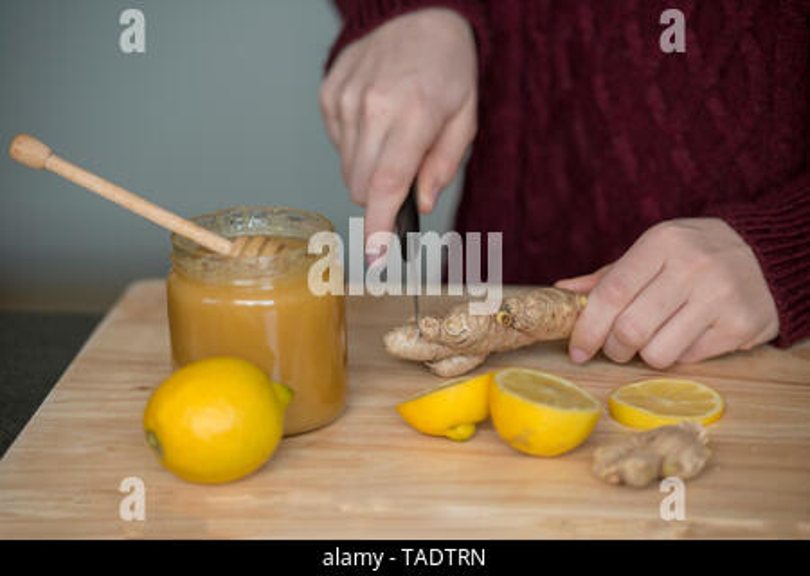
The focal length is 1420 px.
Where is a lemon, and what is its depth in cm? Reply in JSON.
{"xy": [216, 420], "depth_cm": 60.8}
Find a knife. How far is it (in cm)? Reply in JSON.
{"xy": [413, 242], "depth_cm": 74.2}
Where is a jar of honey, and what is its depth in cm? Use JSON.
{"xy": [263, 308], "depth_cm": 65.5}
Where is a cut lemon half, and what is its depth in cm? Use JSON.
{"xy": [540, 411], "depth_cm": 63.9}
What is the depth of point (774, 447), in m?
0.67
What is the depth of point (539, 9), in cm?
85.1
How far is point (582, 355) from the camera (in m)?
0.75
